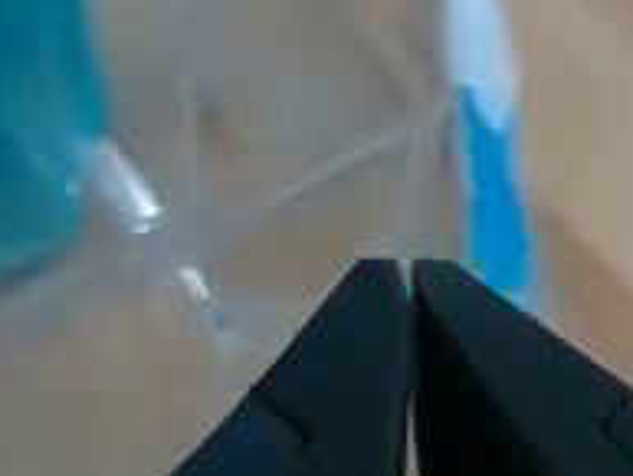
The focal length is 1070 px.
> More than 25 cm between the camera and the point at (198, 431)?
No
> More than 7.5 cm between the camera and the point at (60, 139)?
Yes
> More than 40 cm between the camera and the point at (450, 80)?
No
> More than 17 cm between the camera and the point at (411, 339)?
No
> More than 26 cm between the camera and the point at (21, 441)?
No
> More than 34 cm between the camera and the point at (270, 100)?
No
